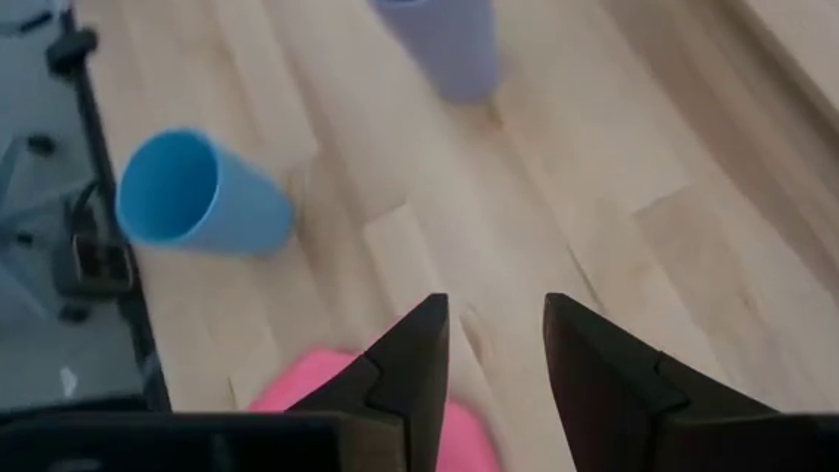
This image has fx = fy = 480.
[request] Relative to my gripper, is the blue cup near <200, 187> on the left or the right? Answer in a sentence.
[reply] Pretty sure it's left.
[request] i need the depth for the blue cup near <200, 187>
Tell me briefly.
[reply] Maybe 35.9 cm.
